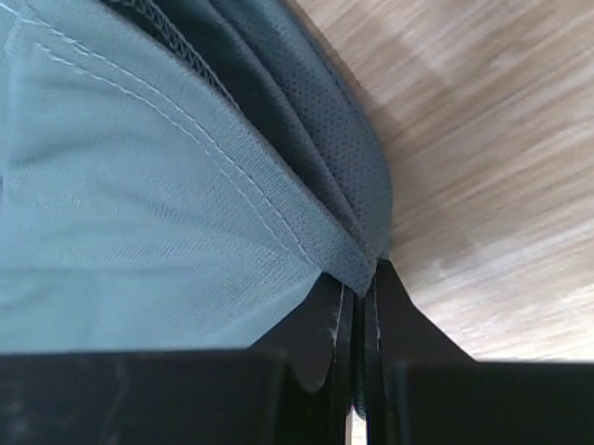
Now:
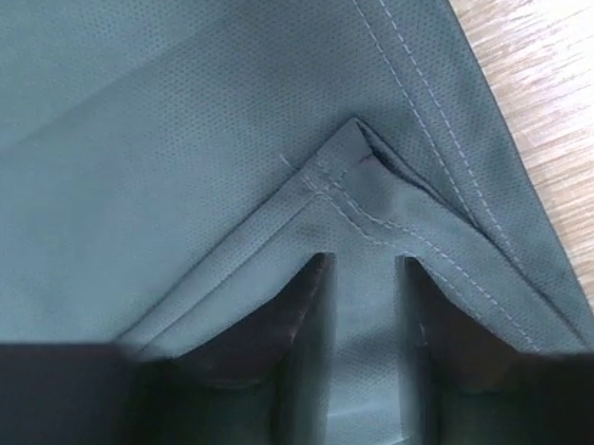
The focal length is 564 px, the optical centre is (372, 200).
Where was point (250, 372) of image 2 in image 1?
on the gripper
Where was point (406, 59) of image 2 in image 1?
out of view
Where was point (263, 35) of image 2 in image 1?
out of view
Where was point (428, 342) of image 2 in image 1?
on the gripper
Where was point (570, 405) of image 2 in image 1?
on the gripper
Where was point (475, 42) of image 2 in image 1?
out of view
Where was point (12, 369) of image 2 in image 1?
on the gripper
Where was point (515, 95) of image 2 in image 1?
out of view
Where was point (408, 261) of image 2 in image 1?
on the gripper
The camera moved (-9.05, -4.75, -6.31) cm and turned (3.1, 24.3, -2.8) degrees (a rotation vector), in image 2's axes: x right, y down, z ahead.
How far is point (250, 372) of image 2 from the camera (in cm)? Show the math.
In image 1: it moves with the camera, so can't triangulate
Depth by eye ≈ 7.1 cm
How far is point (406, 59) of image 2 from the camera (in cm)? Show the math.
In image 1: out of view, so can't triangulate
Depth by eye ≈ 15.1 cm
